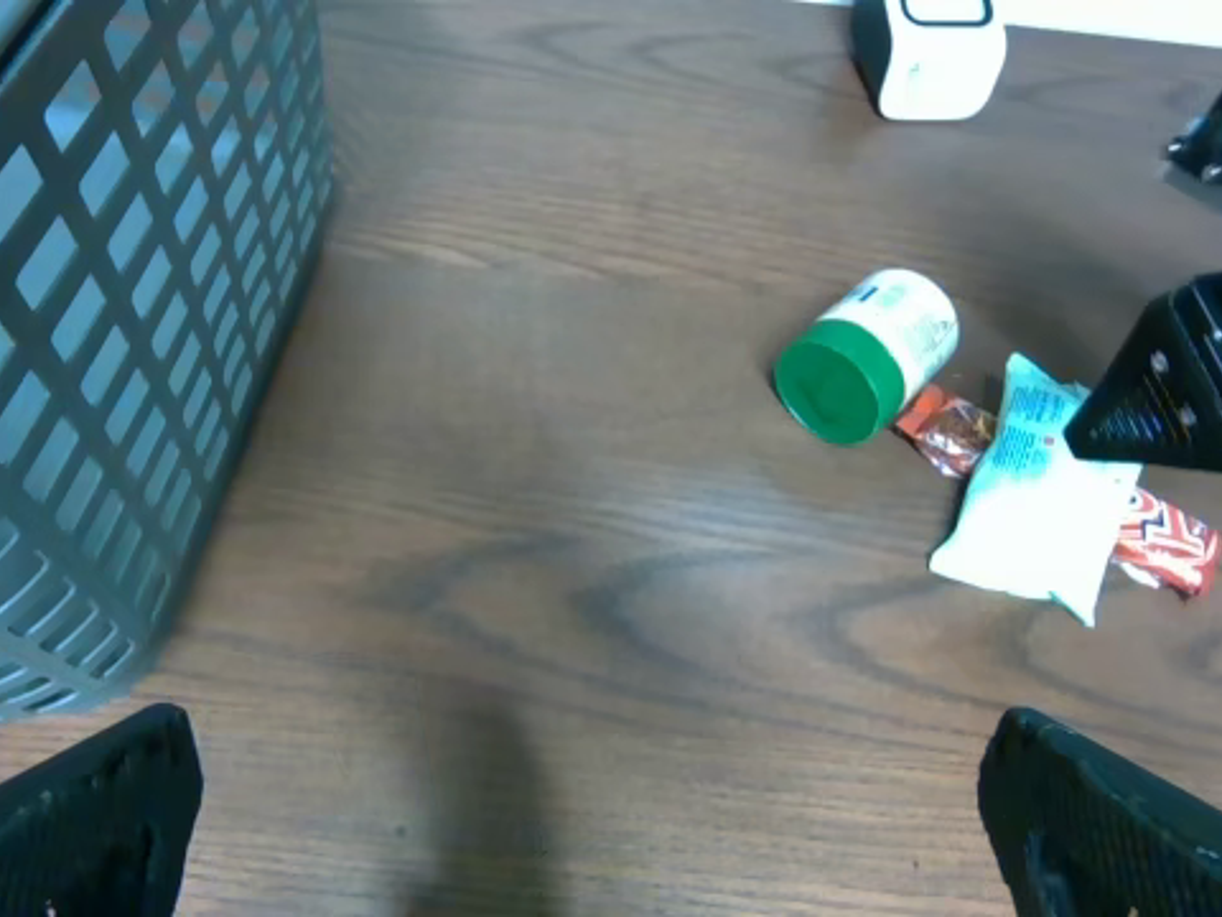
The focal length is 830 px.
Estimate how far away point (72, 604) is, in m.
0.28
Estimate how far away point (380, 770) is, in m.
0.36
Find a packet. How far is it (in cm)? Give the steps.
Position in the image: (1027, 548)
Endpoints: (1012, 591), (1078, 396)
Size in pixels = √((1078 - 1012)² + (591 - 396)²) = 206 px
Actual size ≈ 11.3 cm
Depth = focal length × actual size / size in pixels = 830 × 11.3 / 206 = 45.5 cm
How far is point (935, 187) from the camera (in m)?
0.59
